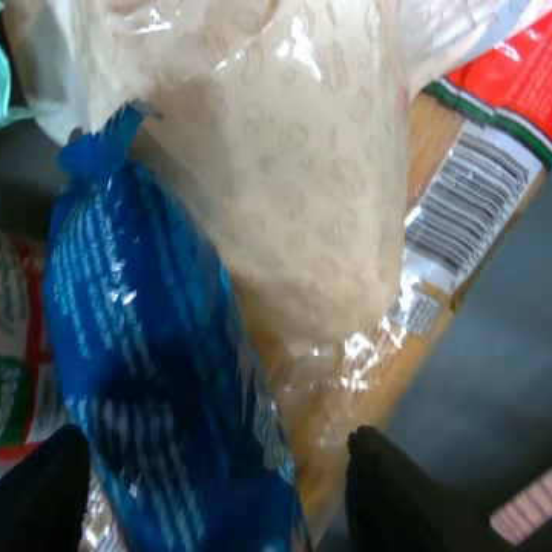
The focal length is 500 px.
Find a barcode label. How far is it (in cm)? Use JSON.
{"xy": [488, 174], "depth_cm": 13.5}
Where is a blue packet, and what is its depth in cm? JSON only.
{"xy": [164, 385], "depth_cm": 8.5}
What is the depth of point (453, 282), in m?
0.14
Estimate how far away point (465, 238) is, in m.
0.14
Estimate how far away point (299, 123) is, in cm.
9.7
